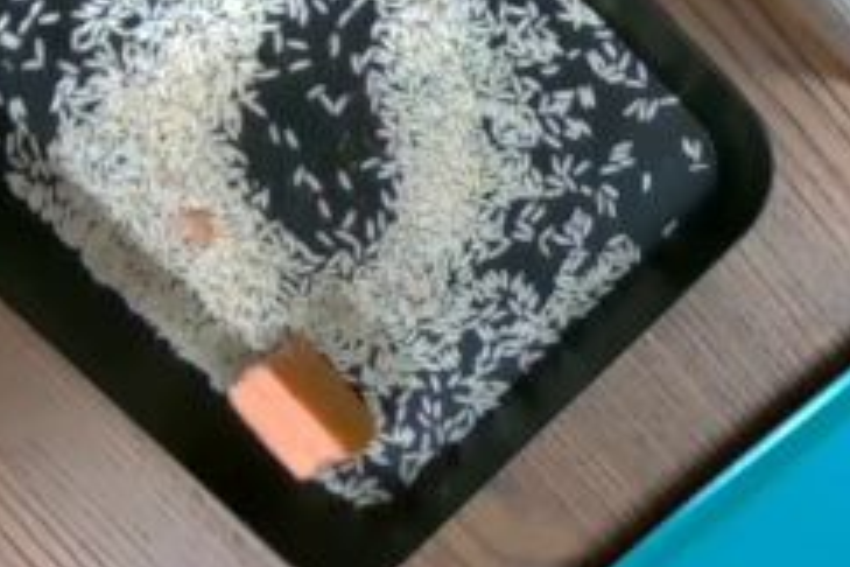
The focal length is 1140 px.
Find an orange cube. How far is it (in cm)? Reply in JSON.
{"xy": [302, 411], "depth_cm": 32.3}
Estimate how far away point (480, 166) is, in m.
0.349
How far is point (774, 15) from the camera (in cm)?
34.5
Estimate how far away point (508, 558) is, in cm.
37.3
